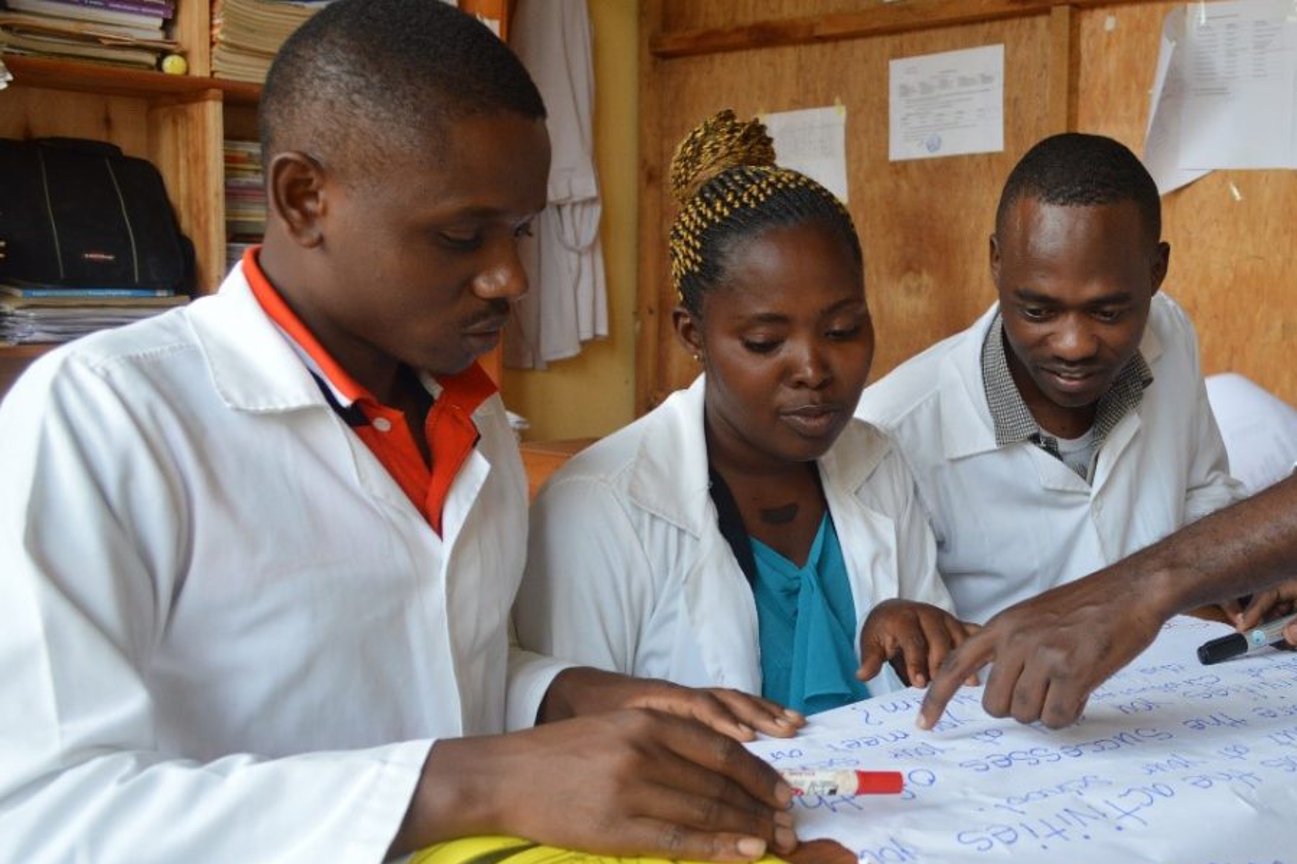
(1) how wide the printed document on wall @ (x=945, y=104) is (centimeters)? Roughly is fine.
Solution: 21 centimeters
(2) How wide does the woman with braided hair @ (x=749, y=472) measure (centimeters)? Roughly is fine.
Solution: 35 centimeters
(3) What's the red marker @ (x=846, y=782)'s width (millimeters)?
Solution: 18 millimeters
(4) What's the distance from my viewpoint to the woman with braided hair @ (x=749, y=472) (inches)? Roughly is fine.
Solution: 77 inches
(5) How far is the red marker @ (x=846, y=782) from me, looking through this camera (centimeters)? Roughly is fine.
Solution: 139 centimeters
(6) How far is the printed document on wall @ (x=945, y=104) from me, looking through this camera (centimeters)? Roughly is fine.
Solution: 359 centimeters
